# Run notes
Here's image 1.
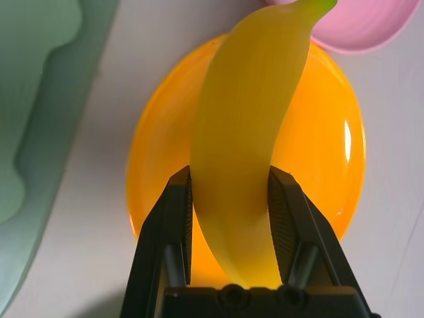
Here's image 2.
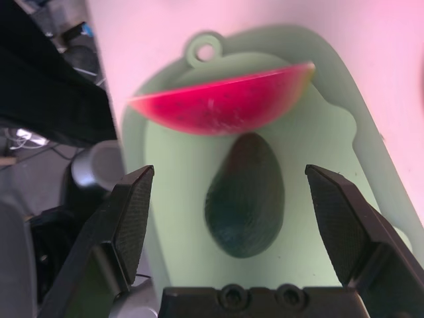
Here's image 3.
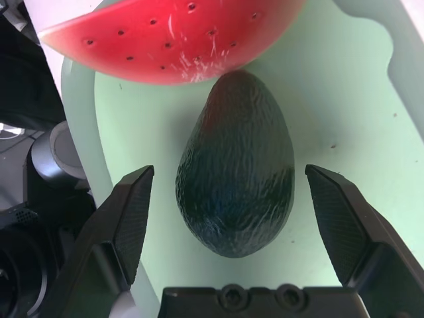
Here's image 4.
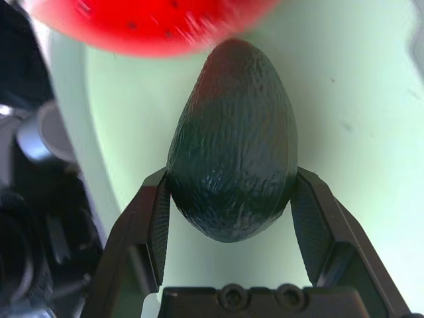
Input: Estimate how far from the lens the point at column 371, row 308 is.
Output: 6.6 cm
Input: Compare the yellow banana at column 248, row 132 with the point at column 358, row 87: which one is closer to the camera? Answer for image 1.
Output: The yellow banana at column 248, row 132
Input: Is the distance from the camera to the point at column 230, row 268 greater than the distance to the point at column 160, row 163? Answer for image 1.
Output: No
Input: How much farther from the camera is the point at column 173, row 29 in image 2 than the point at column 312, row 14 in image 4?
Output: 11.6 cm
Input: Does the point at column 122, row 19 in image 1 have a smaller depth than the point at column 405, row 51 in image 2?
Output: Yes
